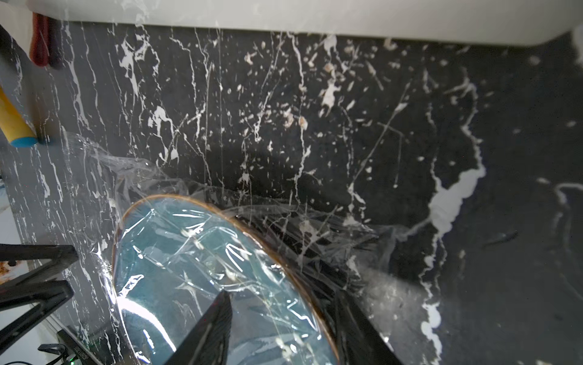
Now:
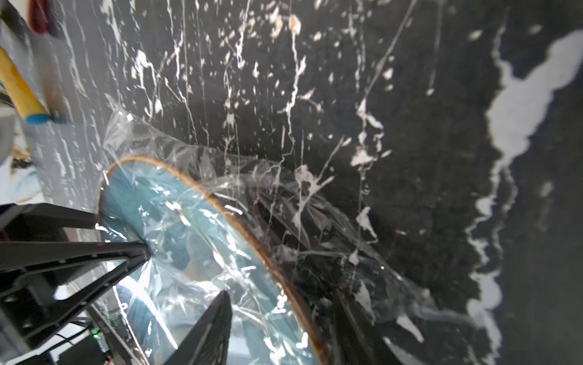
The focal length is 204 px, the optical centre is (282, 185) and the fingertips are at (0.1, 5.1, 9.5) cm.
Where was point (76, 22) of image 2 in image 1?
[88, 66]
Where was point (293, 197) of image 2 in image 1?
[297, 243]
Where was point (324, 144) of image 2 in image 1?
[323, 207]
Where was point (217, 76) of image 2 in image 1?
[236, 143]
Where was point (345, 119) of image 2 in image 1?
[338, 193]
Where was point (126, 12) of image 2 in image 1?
[148, 73]
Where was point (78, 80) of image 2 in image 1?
[82, 114]
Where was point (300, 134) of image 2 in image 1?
[304, 198]
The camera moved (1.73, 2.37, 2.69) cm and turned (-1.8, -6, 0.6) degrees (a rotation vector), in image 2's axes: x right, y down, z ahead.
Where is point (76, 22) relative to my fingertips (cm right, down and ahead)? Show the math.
Same point in image 1: (88, 66)
Lens distortion: small
Corrected for the turn = (88, 66) rotated by (1.8, 6, -0.6) degrees = (121, 70)
Disparity in y = 70 - 22 = 48 px
Pixels from centre = 70 - 185 = -115 px
Depth = (focal length * move down - pixels from centre * move ahead) / disparity = (204 * 2.37 - (-115) * 2.69) / 48 = (483.48 - (-309.35)) / 48 = 792.83 / 48 = 16.5 cm
Right of the camera ≈ -16.6 cm
Down from the camera ≈ -12.3 cm
From the fingertips = (right, down, depth) - fingertips = (-16.6, -12.3, 16.5) - (0.1, 5.1, 9.5) = (-16.7, -17.4, 7.0) cm
Between the fingers? no
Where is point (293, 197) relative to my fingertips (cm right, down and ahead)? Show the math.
Same point in image 1: (297, 243)
Lens distortion: small, but non-square pixels can throw off triangulation
Depth ≈ 9.7 cm
Right of the camera = (x - centre x) * depth / focal length = (293 - 282) * 9.7 / 204 = 0.5 cm
Down from the camera = (y - centre y) * depth / focal length = (197 - 185) * 9.7 / 204 = 0.6 cm
From the fingertips = (right, down, depth) - fingertips = (0.5, 0.6, 9.7) - (0.1, 5.1, 9.5) = (0.4, -4.5, 0.2) cm
Between the fingers? no
